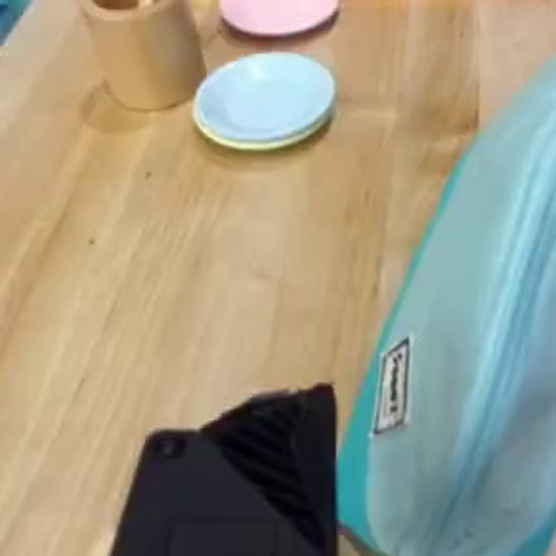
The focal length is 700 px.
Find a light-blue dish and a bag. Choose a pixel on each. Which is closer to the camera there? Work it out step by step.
Light-blue dish: pixel (264, 96), depth ≈ 39.8 cm
Bag: pixel (478, 400), depth ≈ 17.8 cm
Comparison: 17.8 < 39.8
Closer: bag
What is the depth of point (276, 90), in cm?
40.0
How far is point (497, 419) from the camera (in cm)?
17.8
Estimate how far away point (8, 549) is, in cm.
25.8
